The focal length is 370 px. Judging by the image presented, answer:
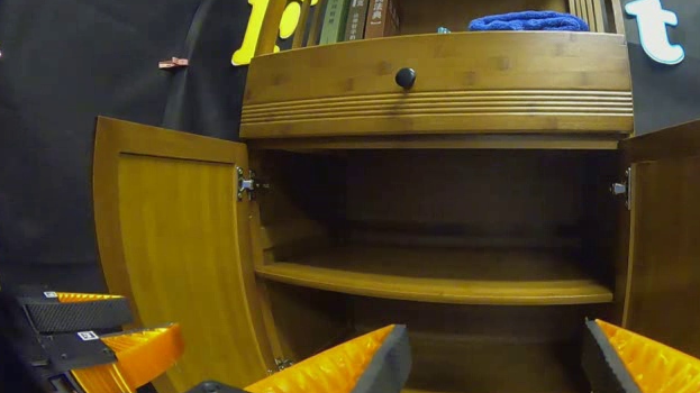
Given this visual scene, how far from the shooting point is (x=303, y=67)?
1.638 ft

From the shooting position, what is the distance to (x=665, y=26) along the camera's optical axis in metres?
0.660

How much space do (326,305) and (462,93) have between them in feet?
2.023

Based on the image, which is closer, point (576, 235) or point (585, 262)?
point (585, 262)

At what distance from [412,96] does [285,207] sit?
36.0cm

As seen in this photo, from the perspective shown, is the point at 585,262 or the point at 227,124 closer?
the point at 585,262

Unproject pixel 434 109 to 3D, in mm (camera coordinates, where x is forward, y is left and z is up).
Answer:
(422, -101, 122)

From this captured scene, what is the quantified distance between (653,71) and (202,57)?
1467mm

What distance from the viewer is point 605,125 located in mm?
332

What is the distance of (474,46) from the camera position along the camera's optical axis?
404mm

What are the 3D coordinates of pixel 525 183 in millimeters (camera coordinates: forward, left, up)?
(746, -397, 31)

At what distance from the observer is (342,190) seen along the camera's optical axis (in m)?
0.894

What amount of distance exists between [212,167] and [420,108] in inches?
12.20

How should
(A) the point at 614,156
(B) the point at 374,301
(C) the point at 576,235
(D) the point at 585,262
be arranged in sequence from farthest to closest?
(B) the point at 374,301, (C) the point at 576,235, (D) the point at 585,262, (A) the point at 614,156

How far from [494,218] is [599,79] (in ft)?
1.644

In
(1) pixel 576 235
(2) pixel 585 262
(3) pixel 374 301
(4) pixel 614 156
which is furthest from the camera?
(3) pixel 374 301

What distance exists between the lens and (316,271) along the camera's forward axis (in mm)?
606

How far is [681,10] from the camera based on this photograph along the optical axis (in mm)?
634

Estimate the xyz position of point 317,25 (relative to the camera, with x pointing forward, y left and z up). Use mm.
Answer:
(729, 104, 421)

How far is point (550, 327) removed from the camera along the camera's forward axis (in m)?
0.726

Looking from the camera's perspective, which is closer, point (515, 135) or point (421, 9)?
point (515, 135)

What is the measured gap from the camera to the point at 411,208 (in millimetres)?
855

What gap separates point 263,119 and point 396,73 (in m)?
0.212
